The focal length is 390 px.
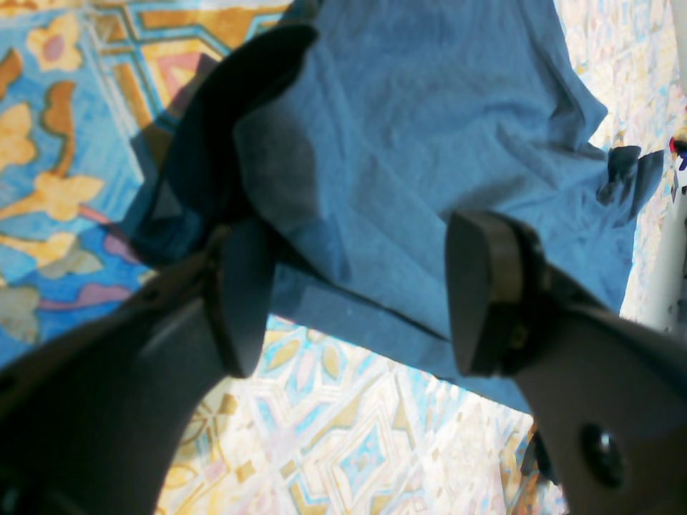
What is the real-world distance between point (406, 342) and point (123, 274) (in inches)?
5.62

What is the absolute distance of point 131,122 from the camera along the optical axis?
124 millimetres

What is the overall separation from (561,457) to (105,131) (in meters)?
0.146

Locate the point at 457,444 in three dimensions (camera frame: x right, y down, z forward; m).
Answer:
(0.085, 0.139, 0.282)

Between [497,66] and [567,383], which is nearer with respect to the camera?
[567,383]

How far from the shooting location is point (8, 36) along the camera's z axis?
4.12 inches

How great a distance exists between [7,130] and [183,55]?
5.4cm

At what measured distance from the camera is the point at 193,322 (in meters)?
0.083

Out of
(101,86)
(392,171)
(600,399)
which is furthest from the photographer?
(392,171)

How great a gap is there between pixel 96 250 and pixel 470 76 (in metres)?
0.214

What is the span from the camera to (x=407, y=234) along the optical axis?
0.186 m

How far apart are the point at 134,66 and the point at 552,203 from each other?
29.5cm

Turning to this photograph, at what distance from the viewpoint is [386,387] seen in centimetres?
21.8

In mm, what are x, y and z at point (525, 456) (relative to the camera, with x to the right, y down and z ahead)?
(186, 203, 380)

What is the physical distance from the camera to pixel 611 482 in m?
0.063

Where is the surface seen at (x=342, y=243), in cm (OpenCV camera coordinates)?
(0.0, -0.6, 16.1)

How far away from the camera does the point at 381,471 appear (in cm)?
22.2

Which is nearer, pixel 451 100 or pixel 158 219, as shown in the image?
pixel 158 219

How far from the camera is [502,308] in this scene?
0.081m

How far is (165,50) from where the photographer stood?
0.422ft

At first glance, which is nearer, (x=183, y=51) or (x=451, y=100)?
(x=183, y=51)

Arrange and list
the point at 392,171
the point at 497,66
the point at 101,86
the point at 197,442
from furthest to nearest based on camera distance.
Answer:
the point at 497,66
the point at 392,171
the point at 197,442
the point at 101,86
